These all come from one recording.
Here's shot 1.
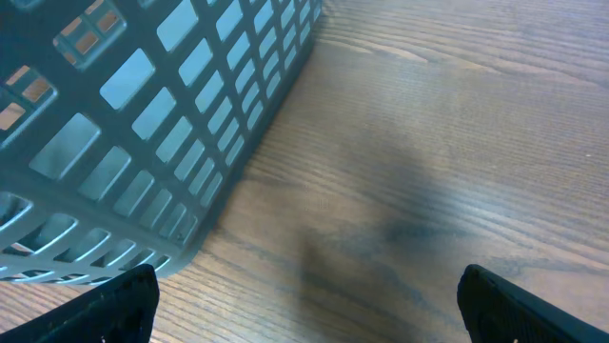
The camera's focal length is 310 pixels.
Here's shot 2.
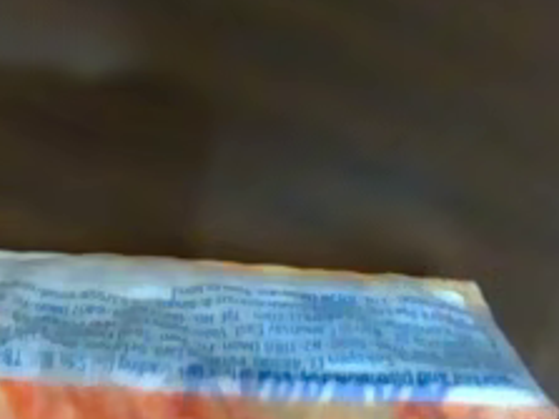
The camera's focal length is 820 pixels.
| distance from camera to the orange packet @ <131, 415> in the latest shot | 6.0 cm |
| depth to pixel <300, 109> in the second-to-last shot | 31.9 cm |
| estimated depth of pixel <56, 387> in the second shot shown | 5.9 cm |
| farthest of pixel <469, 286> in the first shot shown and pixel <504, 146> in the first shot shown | pixel <504, 146> in the first shot shown |
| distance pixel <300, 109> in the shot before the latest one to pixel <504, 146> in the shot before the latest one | 19.3 cm |
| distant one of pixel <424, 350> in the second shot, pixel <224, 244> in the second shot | pixel <224, 244> in the second shot |
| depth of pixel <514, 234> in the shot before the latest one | 23.6 cm |
